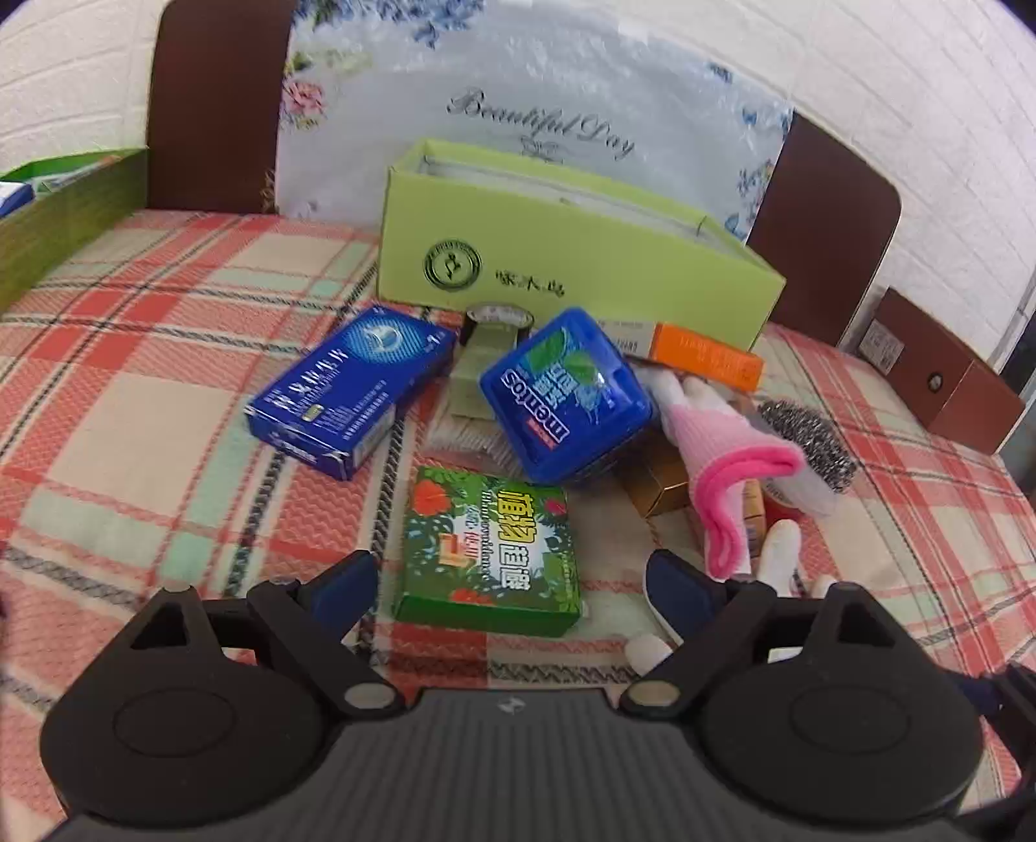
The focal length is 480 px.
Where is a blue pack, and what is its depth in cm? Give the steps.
Pixel: (566, 399)
Edge pixels: (511, 443), (622, 359)
Size in the image = √((622 - 511)² + (443 - 359)²) = 139 px
True size ≈ 5.3 cm
Distance = focal length × true size / size in the image = 480 × 5.3 / 139 = 18.3 cm
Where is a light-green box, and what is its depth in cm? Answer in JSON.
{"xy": [480, 226], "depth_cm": 26.6}
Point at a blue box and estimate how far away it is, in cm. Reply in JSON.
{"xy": [329, 410], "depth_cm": 19.3}
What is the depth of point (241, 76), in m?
0.296
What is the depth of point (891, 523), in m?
0.274
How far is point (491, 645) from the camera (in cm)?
15.4
